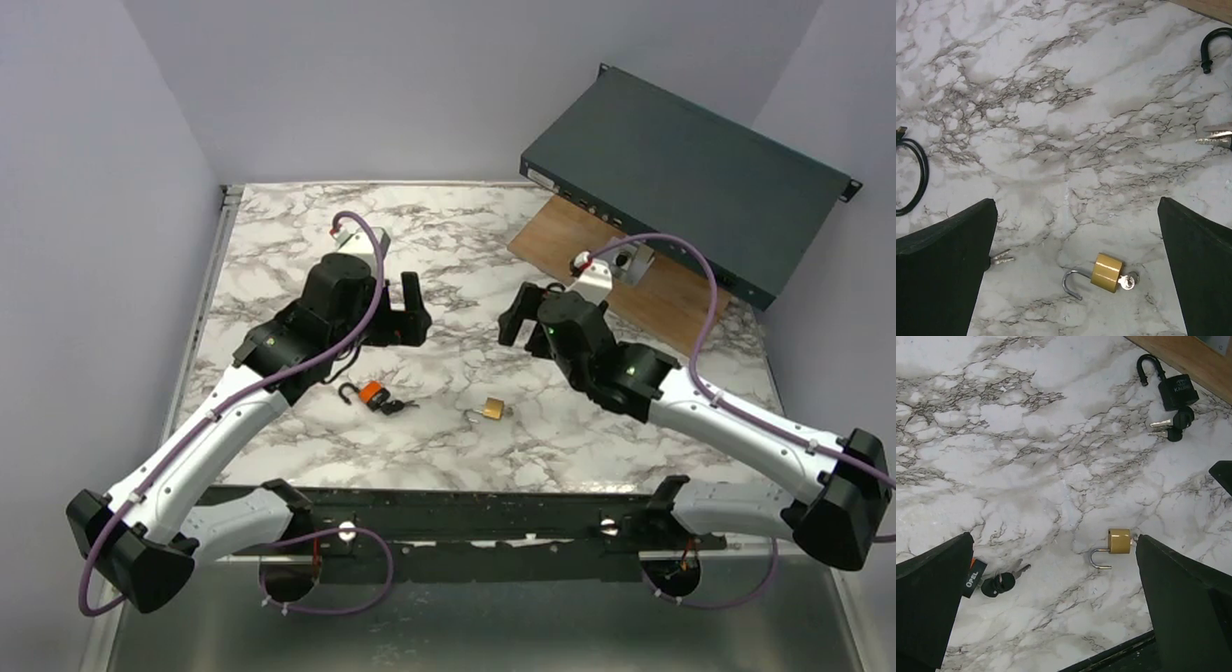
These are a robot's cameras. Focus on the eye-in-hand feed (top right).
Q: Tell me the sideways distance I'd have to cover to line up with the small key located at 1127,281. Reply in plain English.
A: 5.1 centimeters to the right to line up with the small key located at 1127,281.
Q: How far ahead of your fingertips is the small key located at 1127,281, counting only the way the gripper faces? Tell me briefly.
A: 2.3 centimeters more.
